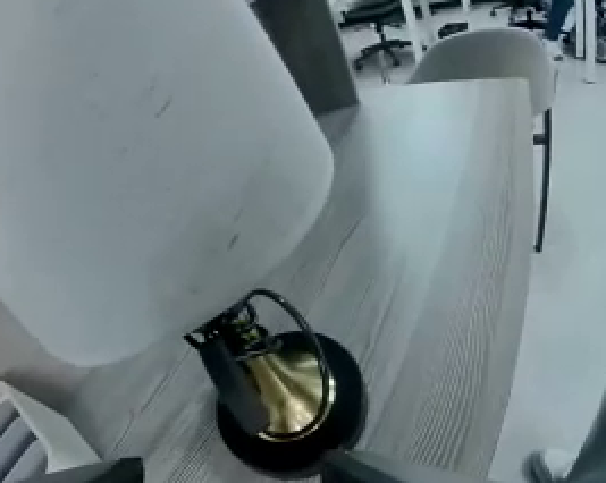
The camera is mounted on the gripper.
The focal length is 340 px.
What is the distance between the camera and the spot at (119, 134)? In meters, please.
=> 0.072 meters
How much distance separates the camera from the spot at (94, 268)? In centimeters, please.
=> 8.0 centimeters
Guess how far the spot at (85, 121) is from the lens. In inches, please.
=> 2.7 inches
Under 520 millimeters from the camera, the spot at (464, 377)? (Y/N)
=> Y
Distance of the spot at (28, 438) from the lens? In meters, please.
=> 0.236 meters
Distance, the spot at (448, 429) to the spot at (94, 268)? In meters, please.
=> 0.282 meters
